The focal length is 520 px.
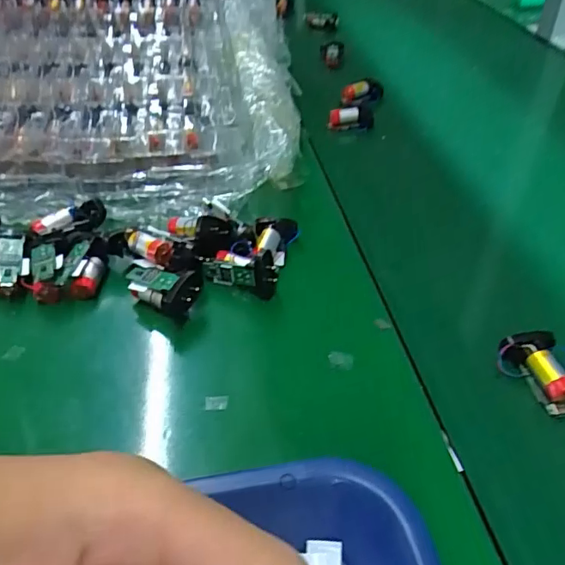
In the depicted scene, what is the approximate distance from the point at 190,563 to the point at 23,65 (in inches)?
20.44

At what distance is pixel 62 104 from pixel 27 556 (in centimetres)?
41.4

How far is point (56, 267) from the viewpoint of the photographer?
348 mm

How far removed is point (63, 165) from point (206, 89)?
0.509 ft

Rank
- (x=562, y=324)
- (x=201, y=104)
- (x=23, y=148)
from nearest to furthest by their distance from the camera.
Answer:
(x=23, y=148) < (x=201, y=104) < (x=562, y=324)

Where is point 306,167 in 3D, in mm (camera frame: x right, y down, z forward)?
(22, -106, 476)

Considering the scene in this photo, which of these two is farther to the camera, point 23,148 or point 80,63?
point 80,63

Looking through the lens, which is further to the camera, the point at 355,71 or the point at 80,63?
the point at 355,71

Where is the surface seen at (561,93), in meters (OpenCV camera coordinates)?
(0.414, -0.281, 0.773)

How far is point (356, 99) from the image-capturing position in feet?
2.031

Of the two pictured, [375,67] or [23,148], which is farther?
[375,67]

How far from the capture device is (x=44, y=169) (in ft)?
1.245

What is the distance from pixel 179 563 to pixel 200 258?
0.888ft

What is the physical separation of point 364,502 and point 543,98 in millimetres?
744

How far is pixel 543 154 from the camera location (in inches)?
32.95

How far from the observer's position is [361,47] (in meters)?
0.739

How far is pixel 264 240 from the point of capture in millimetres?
384

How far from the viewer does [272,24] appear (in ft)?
1.951

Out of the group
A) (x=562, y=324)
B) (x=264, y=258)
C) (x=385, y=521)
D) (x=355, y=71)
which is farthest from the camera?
(x=562, y=324)

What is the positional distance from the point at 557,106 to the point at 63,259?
29.83 inches

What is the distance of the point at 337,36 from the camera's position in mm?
752

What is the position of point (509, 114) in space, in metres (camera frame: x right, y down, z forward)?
(0.348, -0.257, 0.796)

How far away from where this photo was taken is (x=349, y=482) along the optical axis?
22.9 centimetres
